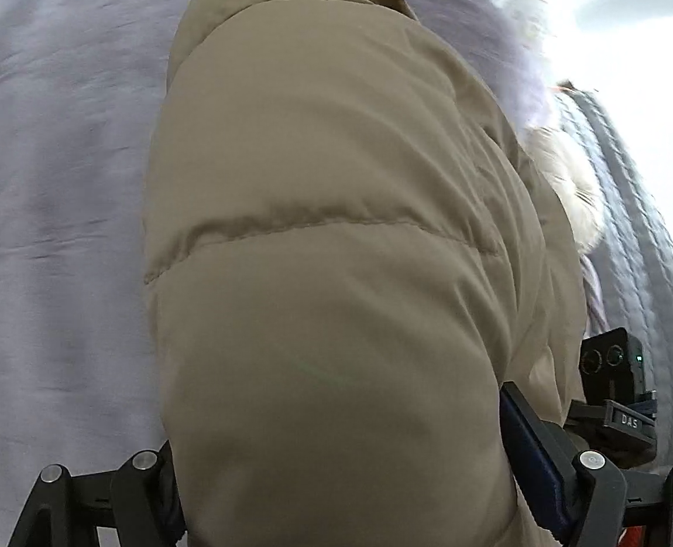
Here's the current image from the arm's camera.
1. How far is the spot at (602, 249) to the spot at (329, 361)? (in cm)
138.0
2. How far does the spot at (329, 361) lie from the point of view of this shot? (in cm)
6.4
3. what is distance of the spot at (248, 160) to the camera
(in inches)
2.9
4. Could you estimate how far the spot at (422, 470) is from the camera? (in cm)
6.5
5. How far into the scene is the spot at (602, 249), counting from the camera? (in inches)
41.4
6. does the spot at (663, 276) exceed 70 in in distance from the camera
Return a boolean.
False
